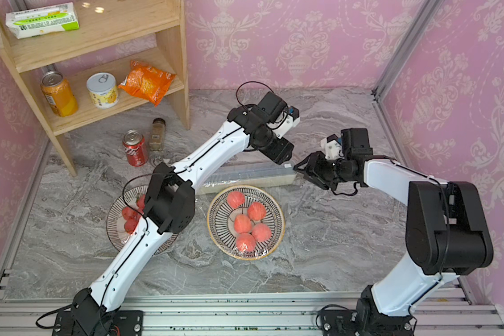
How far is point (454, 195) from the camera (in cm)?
52.5
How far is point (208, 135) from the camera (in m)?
1.107
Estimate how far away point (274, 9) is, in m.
1.001
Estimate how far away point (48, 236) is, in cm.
89.6
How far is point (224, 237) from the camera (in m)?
0.879
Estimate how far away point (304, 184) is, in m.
0.988
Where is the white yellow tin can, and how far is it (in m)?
(102, 86), 0.870 m
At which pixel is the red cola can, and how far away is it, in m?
(134, 144), 0.952 m
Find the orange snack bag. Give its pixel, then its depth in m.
(143, 80), 0.890 m
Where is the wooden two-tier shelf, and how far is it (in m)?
(126, 55), 1.128 m
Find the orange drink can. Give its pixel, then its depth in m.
(56, 89), 0.797 m
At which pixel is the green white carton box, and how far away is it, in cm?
(55, 18), 72.3 cm
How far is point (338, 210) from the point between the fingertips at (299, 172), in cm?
14.9
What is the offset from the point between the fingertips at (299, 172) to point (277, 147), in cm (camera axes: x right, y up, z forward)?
-8.6, 7.7, -10.2
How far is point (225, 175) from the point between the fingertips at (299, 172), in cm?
21.6
